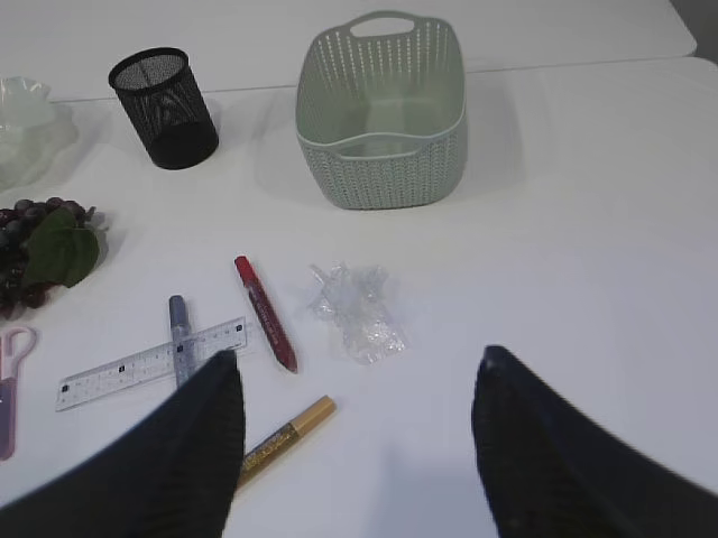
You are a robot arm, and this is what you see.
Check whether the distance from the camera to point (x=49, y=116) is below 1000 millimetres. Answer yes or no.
Yes
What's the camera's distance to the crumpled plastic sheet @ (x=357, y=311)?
17.9 inches
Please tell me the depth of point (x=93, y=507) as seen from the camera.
2.6 inches
